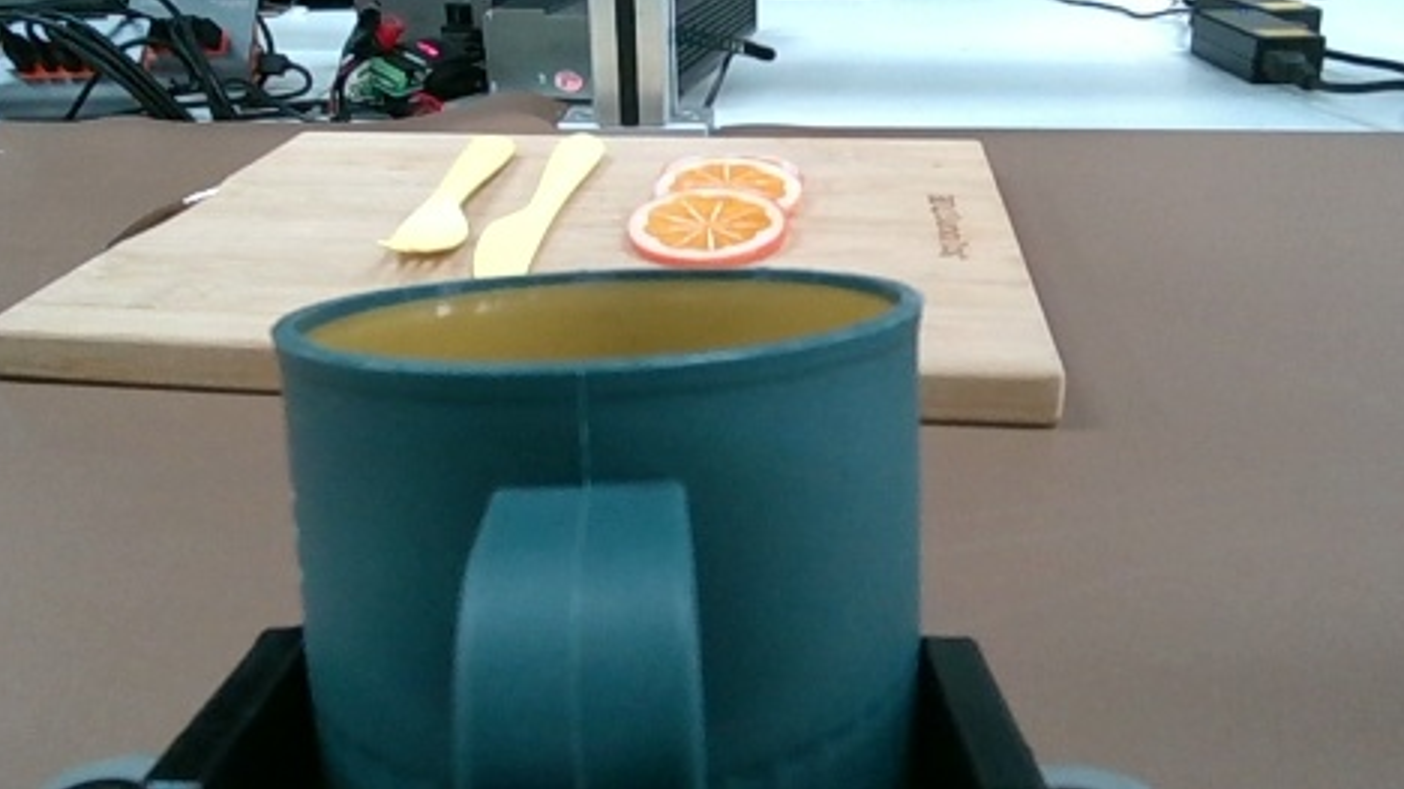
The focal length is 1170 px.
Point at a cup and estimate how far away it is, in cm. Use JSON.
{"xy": [607, 505], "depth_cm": 10.2}
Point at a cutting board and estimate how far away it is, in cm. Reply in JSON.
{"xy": [175, 310], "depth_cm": 37.1}
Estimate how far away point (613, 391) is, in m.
0.10
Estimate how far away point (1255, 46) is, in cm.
72.5
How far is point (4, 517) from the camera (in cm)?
29.1
